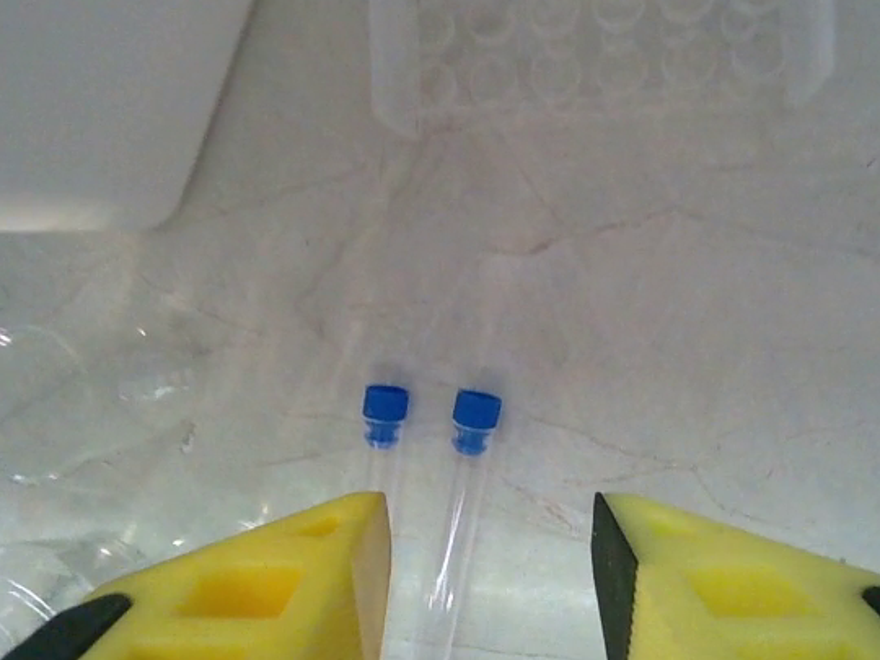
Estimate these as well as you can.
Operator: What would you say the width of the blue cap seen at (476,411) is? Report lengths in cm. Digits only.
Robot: 1.4
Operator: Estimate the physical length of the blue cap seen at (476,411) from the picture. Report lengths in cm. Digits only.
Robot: 2.2
